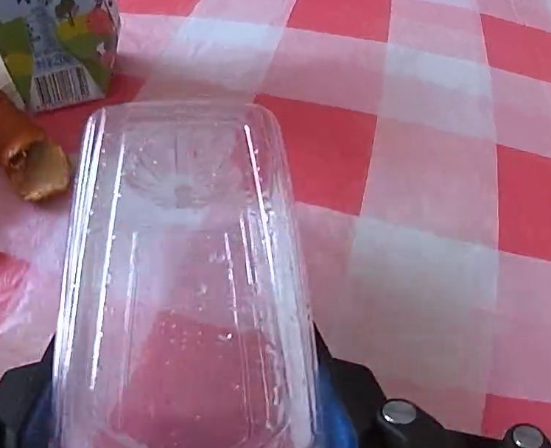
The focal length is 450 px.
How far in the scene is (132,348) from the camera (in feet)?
0.26

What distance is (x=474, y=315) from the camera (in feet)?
0.49

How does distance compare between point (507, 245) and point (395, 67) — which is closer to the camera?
point (507, 245)

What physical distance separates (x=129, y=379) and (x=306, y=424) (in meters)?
0.03

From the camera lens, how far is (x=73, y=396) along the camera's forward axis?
0.244ft

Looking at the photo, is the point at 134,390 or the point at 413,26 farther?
the point at 413,26

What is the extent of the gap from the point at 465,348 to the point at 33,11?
0.725 ft

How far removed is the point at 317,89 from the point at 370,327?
0.12 meters

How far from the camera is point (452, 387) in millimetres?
136

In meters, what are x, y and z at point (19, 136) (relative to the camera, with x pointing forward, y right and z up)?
(0.173, -0.110, 0.039)

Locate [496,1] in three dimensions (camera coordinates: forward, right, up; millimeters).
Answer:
(254, 156, 144)

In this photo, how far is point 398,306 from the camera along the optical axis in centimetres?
15.3

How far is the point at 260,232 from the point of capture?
0.10 metres

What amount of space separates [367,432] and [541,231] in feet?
0.45

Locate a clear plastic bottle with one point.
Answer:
(182, 303)

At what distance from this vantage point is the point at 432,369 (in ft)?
0.46

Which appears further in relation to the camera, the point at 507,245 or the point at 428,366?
the point at 507,245

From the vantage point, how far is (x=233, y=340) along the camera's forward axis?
8.2cm
